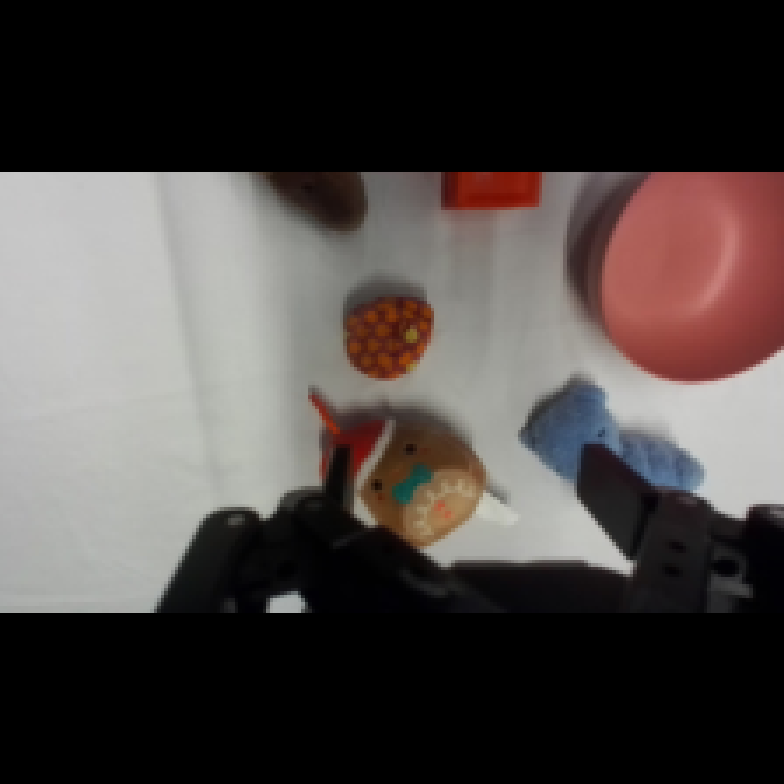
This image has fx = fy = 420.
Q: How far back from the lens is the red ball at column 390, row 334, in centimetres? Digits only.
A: 31.1
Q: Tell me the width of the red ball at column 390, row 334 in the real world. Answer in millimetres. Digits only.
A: 63
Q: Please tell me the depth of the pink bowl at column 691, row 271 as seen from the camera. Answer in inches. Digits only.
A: 13.7
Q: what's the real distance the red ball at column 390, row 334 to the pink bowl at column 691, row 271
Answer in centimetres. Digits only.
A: 25.6
